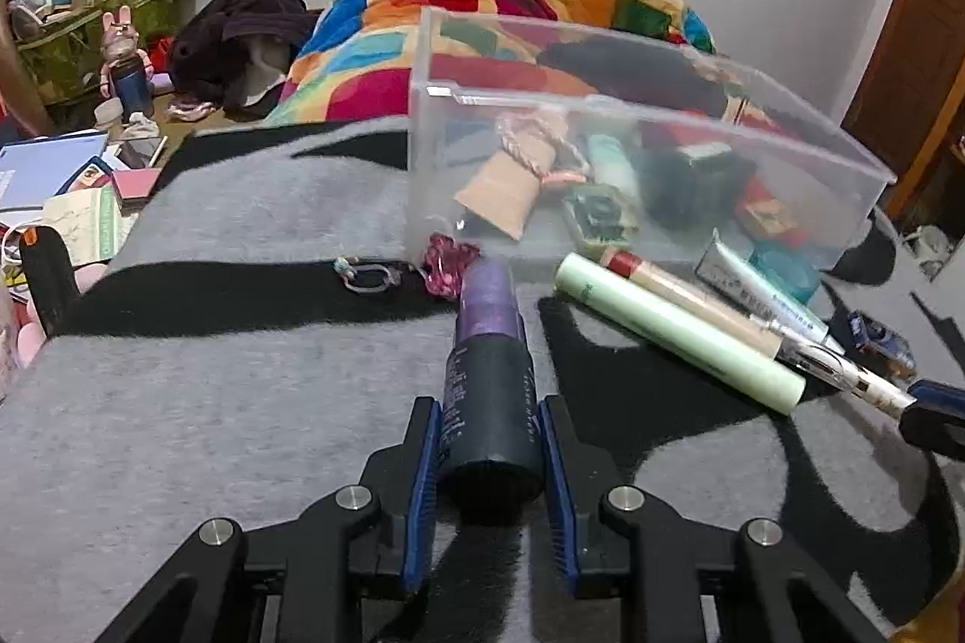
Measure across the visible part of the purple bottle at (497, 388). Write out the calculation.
Real span ≈ 2.3 cm
Edges: (445, 388), (534, 388)
Span in pixels = 534 - 445 = 89 px
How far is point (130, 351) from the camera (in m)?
0.130
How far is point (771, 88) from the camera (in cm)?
27.0
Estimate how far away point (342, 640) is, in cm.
4.7
